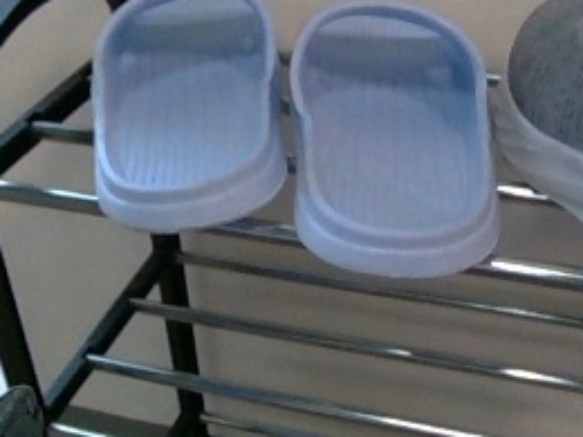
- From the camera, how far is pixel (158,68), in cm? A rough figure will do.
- about 47 cm
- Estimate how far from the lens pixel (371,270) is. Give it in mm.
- about 367 mm
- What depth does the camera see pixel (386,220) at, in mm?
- about 367 mm
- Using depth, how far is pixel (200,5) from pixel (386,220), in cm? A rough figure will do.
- about 18 cm
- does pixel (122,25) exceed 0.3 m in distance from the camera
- yes
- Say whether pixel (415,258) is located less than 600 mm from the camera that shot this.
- yes
